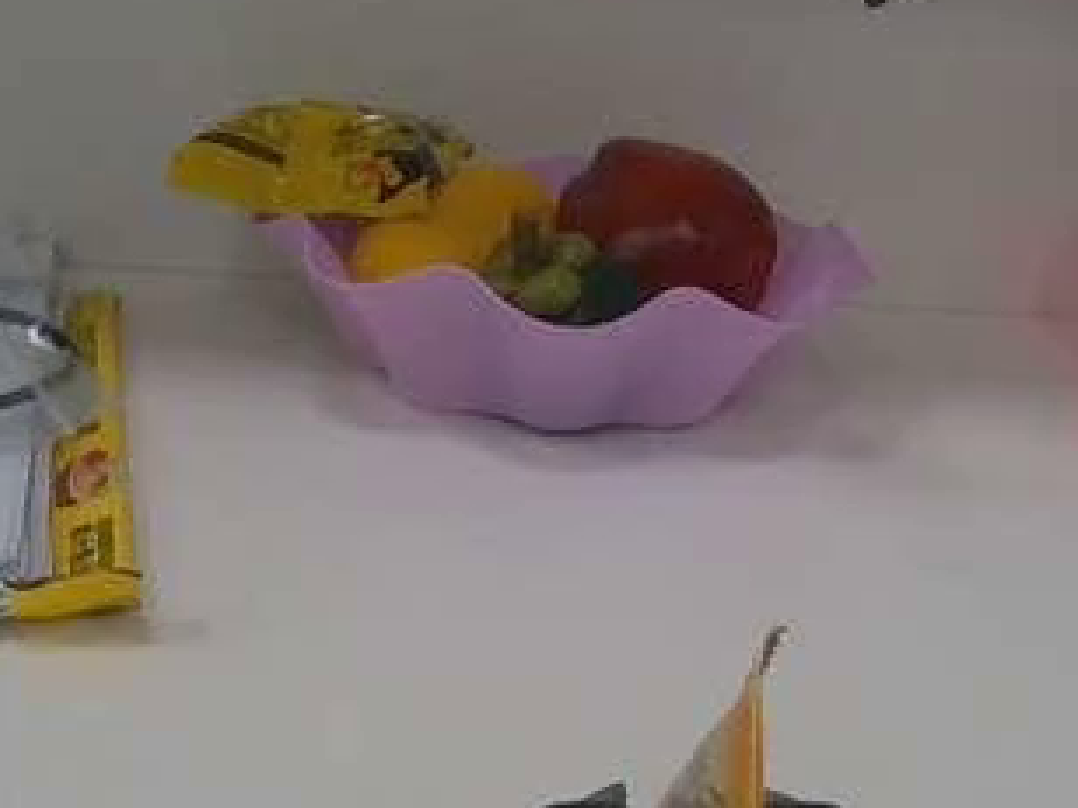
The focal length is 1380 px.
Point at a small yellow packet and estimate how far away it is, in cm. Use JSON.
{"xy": [306, 155], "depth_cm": 48.2}
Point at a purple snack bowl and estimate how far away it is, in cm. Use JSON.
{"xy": [453, 348], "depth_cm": 42.8}
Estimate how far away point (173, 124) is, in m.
0.555
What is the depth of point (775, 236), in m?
0.511
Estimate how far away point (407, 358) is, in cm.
44.3
